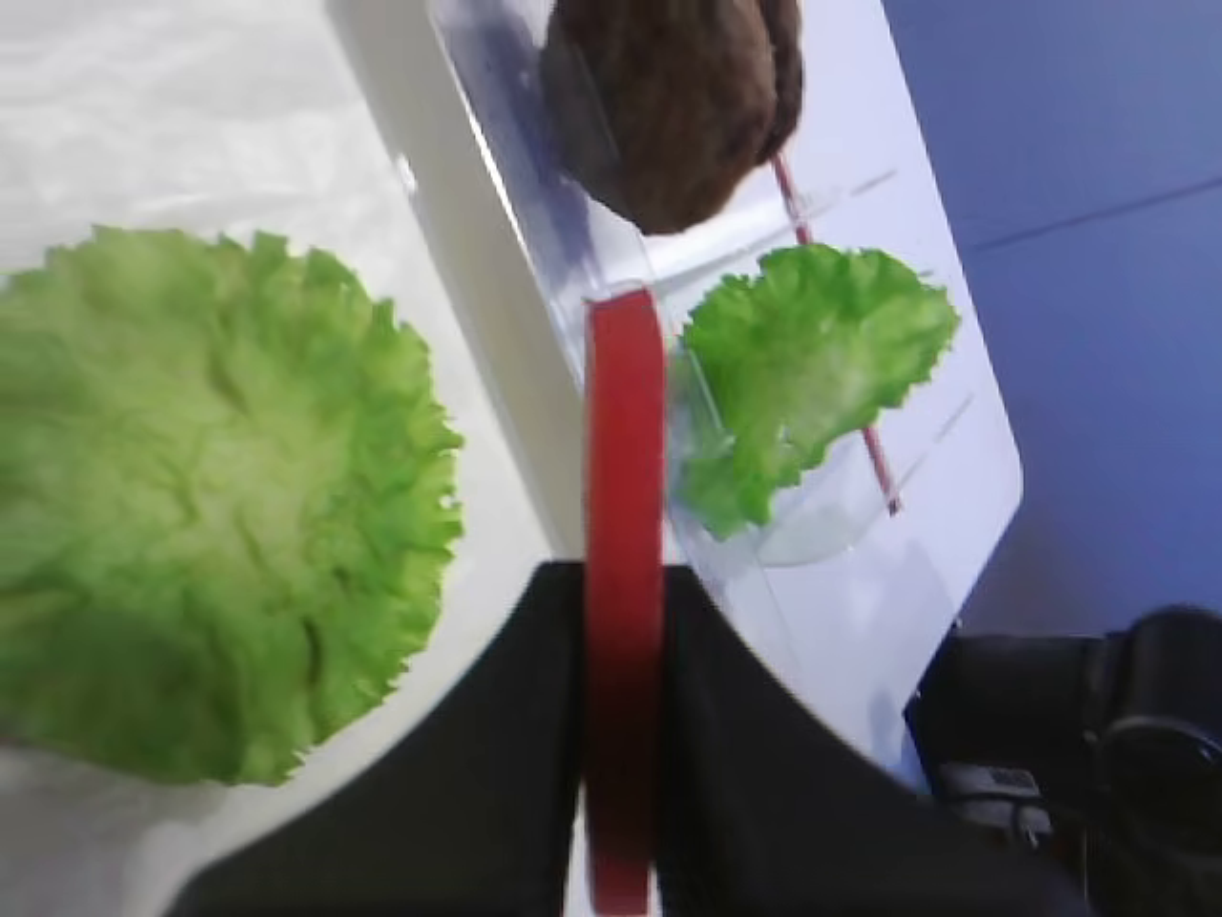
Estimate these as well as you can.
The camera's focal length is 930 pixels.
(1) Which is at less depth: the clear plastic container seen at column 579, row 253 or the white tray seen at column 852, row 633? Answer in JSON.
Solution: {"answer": "clear plastic container"}
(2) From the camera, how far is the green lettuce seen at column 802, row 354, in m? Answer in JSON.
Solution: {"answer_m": 0.323}
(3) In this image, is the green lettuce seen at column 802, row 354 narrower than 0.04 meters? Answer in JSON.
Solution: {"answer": false}
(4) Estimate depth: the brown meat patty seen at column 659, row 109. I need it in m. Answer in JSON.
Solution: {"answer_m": 0.284}
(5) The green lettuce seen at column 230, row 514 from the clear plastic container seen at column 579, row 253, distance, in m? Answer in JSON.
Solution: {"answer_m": 0.164}
